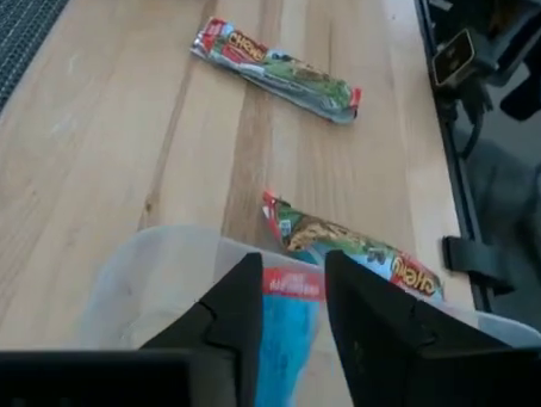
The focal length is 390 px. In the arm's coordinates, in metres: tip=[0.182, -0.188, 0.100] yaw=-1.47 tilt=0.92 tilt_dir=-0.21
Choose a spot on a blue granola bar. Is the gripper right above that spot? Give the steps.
Blue granola bar: at (287, 327)
Where the gripper would land: (196, 330)
Offset right in the picture ≈ 0.015 m
Offset up in the picture ≈ -0.011 m
Picture right, in the arm's axes = (cos(yaw), sin(yaw)) = (cos(-1.47), sin(-1.47)) = (0.101, -0.995)
Picture up, in the arm's axes = (-sin(yaw), cos(yaw)) = (0.995, 0.101)
Move = offset right × picture right + offset up × picture up = 0.015 × (0.101, -0.995) + (-0.011) × (0.995, 0.101) = (-0.009, -0.016) m
Goal = tip + move = (0.182, -0.188) + (-0.009, -0.016) = (0.173, -0.204) m
Length of the move = √((-0.009)² + (-0.016)²) = 0.018 m
Lined up (within 0.02 m)? 0.018 < 0.02, so yes
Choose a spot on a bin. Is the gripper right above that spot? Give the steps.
Bin: at (157, 281)
Where the gripper would land: (196, 330)
Offset right in the picture ≈ -0.023 m
Offset up in the picture ≈ 0.023 m
Picture right, in the arm's axes = (cos(yaw), sin(yaw)) = (cos(-1.47), sin(-1.47)) = (0.101, -0.995)
Picture up, in the arm's axes = (-sin(yaw), cos(yaw)) = (0.995, 0.101)
Move = offset right × picture right + offset up × picture up = -0.023 × (0.101, -0.995) + 0.023 × (0.995, 0.101) = (0.021, 0.025) m
Goal = tip + move = (0.182, -0.188) + (0.021, 0.025) = (0.203, -0.163) m
Length of the move = √(0.021² + 0.025²) = 0.033 m
Lined up (within 0.02 m)? 0.033 ≥ 0.02, so no
